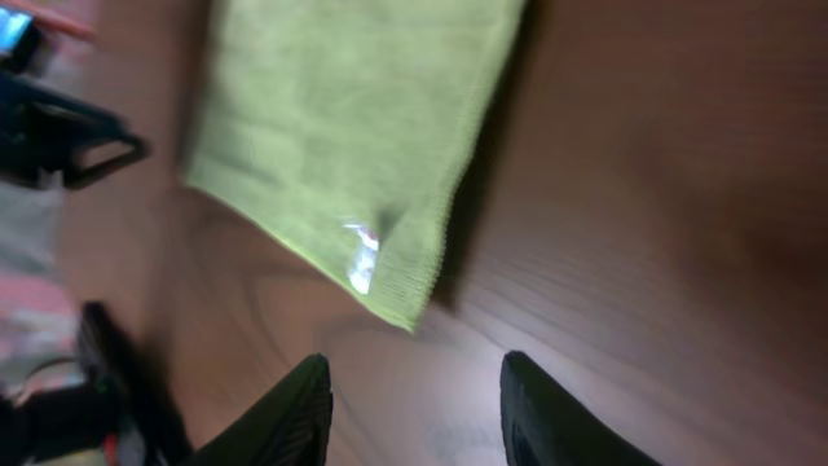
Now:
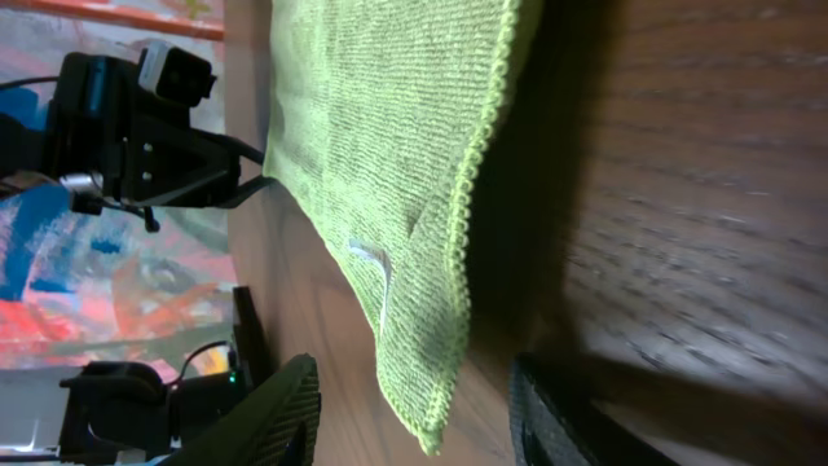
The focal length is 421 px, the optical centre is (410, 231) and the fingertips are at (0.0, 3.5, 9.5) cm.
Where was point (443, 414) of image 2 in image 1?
[421, 310]
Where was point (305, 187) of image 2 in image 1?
[256, 196]
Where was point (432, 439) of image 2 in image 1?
[414, 322]
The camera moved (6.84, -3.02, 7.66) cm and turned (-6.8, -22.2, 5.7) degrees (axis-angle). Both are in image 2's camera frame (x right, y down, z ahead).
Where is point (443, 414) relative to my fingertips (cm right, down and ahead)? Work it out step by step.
In image 1: (421, 310)
Lens distortion: small
Corrected for the turn = (421, 310) rotated by (6.8, 22.2, -5.7) degrees = (599, 253)
Parallax in y = 253 - 414 = -161 px
Pixels from centre = 253 - 231 = 22 px
Depth = (focal length · move down - pixels from centre · move ahead) / parallax = (421 · (-3.02) - 22 · 7.66) / (-161) = (-1271.42 - 168.52) / (-161) = -1439.94 / (-161) = 8.9 cm
Right of the camera = (x - centre x) · depth / focal length = (443 - 410) · 8.9 / 421 = 0.7 cm
Down from the camera = (y - centre y) · depth / focal length = (414 - 231) · 8.9 / 421 = 3.9 cm
From the fingertips = (right, down, depth) - fingertips = (0.7, 3.9, 8.9) - (0.0, 3.5, 9.5) = (0.7, 0.4, -0.6) cm
Would closing now pinch that exact spot? yes
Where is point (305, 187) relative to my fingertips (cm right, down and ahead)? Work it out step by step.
In image 1: (256, 196)
Lens distortion: small
Corrected for the turn = (256, 196) rotated by (6.8, 22.2, -5.7) degrees = (419, 155)
Parallax in x = 419 - 305 = 114 px
Pixels from centre = 419 - 410 = 9 px
Depth = (focal length · move right - pixels from centre · move ahead) / parallax = (421 · 6.84 - 9 · 7.66) / 114 = (2879.64 - 68.94) / 114 = 2810.7 / 114 = 24.7 cm
Right of the camera = (x - centre x) · depth / focal length = (305 - 410) · 24.7 / 421 = -6.2 cm
Down from the camera = (y - centre y) · depth / focal length = (187 - 231) · 24.7 / 421 = -2.6 cm
From the fingertips = (right, down, depth) - fingertips = (-6.2, -2.6, 24.7) - (0.0, 3.5, 9.5) = (-6.2, -6.1, 15.2) cm
Would closing now pinch that exact spot? no
